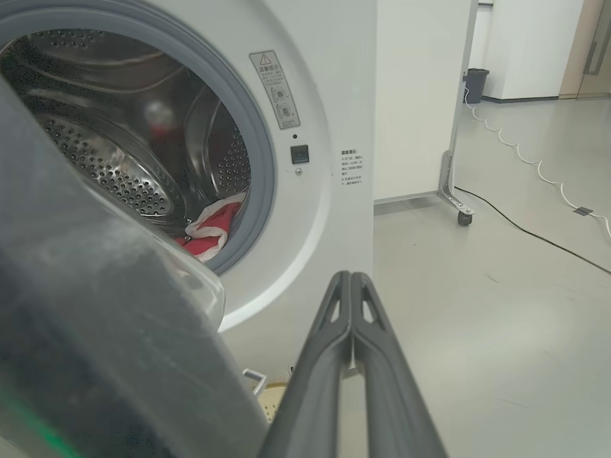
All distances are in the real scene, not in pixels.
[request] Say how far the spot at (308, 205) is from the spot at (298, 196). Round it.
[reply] 2 cm or so.
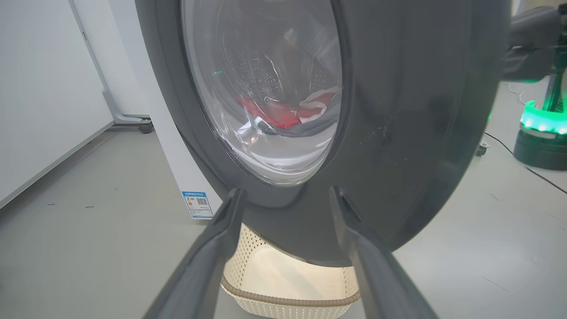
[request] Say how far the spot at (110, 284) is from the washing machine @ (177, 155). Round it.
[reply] 33 cm or so.
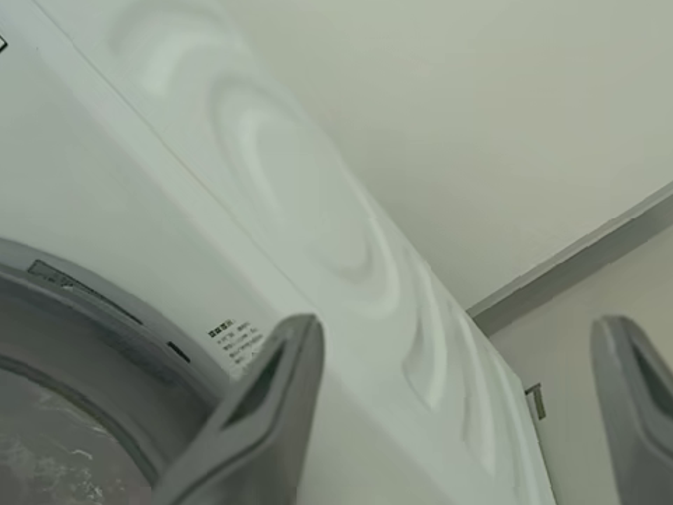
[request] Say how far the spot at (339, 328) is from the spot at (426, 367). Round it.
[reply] 14 cm or so.
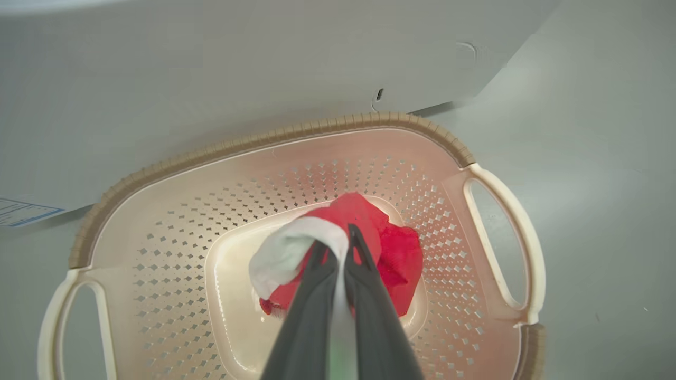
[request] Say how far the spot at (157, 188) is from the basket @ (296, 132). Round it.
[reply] 10 cm or so.
